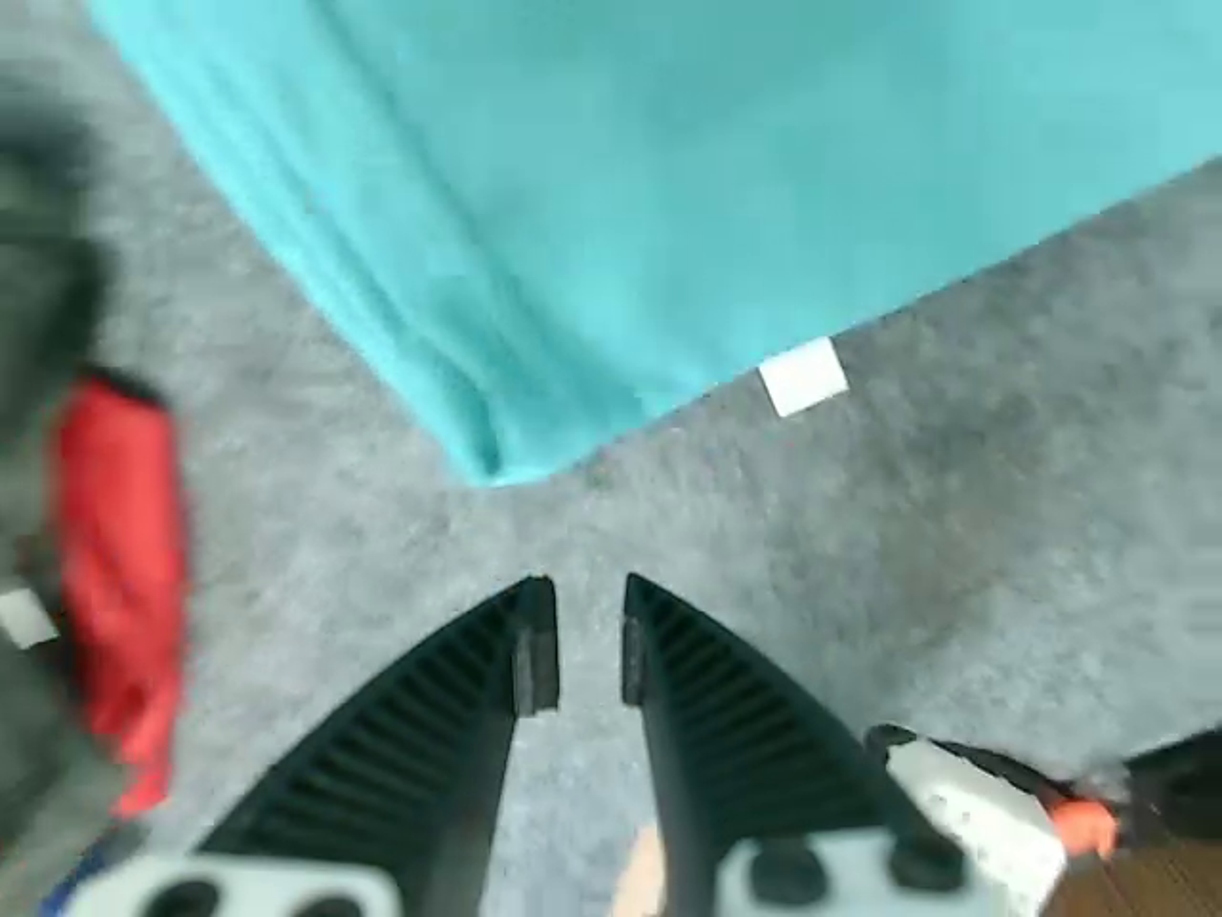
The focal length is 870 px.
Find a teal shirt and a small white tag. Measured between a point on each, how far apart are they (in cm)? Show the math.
Teal shirt: at (728, 172), depth ≈ 15.5 cm
Small white tag: at (802, 379), depth ≈ 17.4 cm
Difference in the image plane ≈ 3.9 cm
Depth difference = 17.4 − 15.5 = 1.9 cm
Straight-line distance = √(difference in the image plane² + depth difference²) = √(3.9² + 1.9²) = 4.3 cm
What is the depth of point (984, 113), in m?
0.146
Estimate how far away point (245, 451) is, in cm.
17.2
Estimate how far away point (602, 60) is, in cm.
14.4
